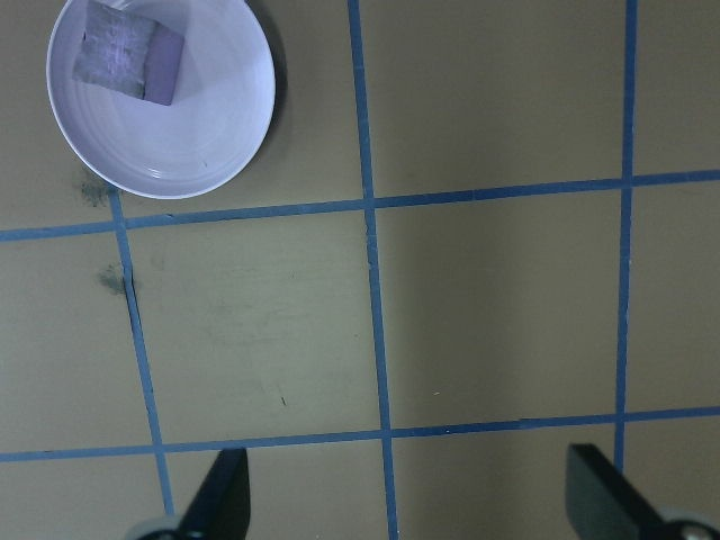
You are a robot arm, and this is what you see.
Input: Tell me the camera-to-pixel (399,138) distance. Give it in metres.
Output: 0.477 m
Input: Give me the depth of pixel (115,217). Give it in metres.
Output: 0.496 m
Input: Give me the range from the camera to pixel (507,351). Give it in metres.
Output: 0.517 m
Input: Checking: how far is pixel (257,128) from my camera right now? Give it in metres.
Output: 0.464 m
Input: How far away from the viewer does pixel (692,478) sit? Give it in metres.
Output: 0.544 m
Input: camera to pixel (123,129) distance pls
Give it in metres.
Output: 0.475 m
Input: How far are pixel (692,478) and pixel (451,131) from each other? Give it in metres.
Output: 0.442 m
